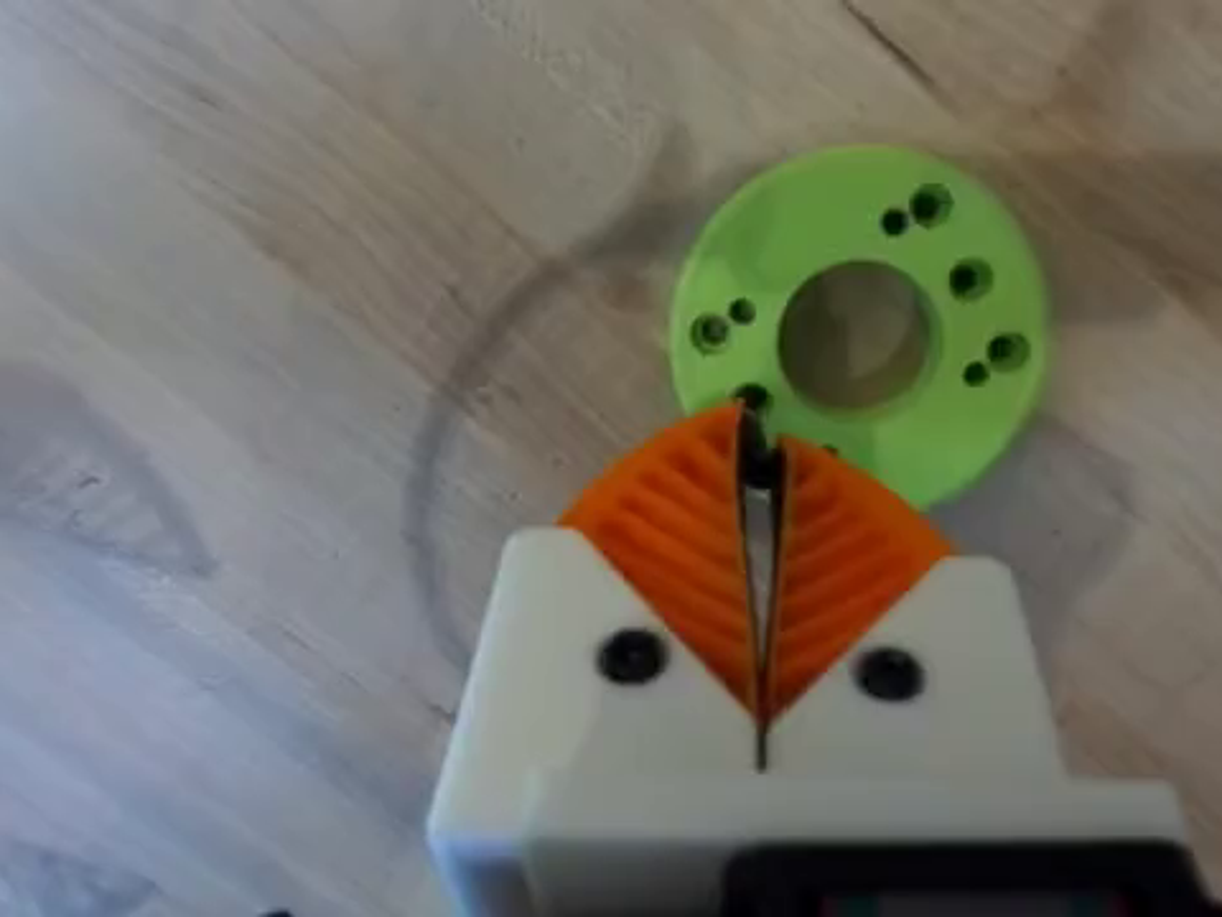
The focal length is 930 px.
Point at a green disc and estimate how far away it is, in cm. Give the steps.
Location: (859, 205)
Edges: (701, 239), (1042, 381)
Apparent span = √((1042 − 701)² + (381 − 239)²) = 369 px
True span ≈ 8.6 cm
Depth = focal length × true span ÷ apparent span = 930 × 8.6 ÷ 369 = 21.7 cm
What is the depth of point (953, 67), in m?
0.223
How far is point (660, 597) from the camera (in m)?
0.166
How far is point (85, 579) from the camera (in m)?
0.254
